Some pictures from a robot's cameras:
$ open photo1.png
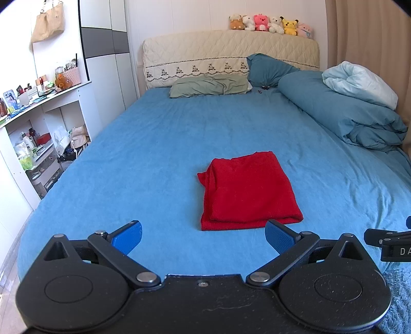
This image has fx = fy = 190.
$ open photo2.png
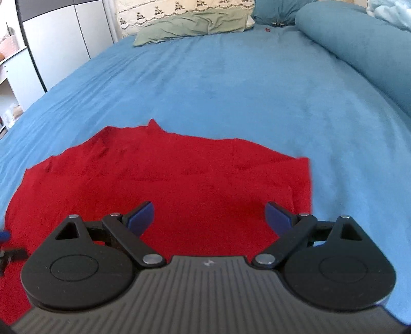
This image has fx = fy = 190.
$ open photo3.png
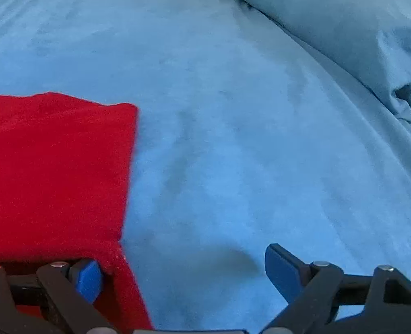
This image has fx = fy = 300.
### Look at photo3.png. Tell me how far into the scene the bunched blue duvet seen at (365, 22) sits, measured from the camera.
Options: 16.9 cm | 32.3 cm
32.3 cm

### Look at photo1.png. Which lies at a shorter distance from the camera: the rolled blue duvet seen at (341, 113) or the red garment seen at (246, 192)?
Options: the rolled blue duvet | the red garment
the red garment

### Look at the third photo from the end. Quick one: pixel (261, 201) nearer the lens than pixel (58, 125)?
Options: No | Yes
Yes

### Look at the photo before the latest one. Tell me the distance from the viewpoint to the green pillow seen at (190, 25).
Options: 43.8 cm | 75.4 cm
75.4 cm

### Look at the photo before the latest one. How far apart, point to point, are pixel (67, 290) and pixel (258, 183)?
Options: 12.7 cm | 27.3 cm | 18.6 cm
18.6 cm

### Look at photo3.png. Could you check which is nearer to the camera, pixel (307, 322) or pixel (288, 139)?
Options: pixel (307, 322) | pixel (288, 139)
pixel (307, 322)

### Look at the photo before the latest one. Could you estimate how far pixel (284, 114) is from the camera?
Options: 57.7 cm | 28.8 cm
28.8 cm

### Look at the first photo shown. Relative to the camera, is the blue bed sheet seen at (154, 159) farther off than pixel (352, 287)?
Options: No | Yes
Yes

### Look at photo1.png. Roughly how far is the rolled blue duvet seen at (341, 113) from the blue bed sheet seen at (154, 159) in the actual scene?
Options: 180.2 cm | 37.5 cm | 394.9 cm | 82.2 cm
82.2 cm

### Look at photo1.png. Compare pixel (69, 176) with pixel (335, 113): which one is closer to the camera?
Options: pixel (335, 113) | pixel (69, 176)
pixel (69, 176)

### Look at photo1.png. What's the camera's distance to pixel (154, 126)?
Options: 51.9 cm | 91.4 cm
91.4 cm

